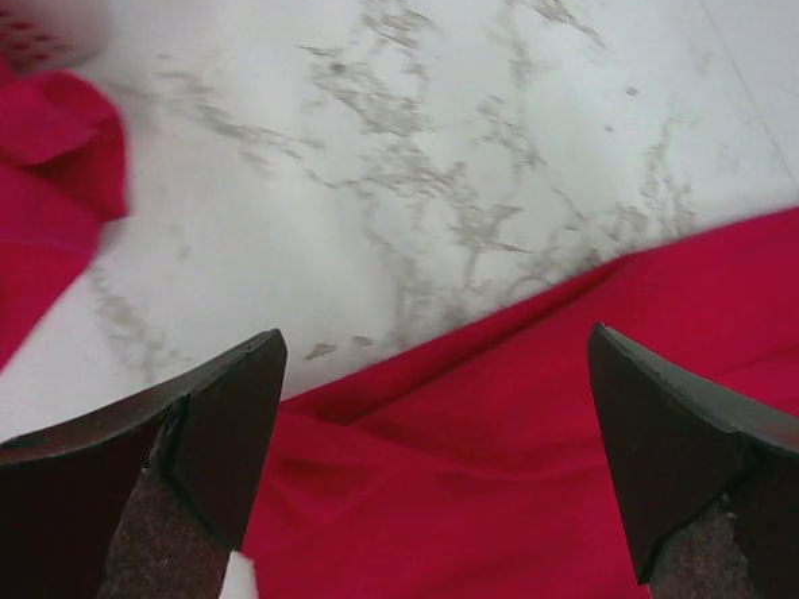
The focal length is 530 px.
which way to nudge the arm for the red cloth at (540, 424), left or right
Answer:
I'd say right.
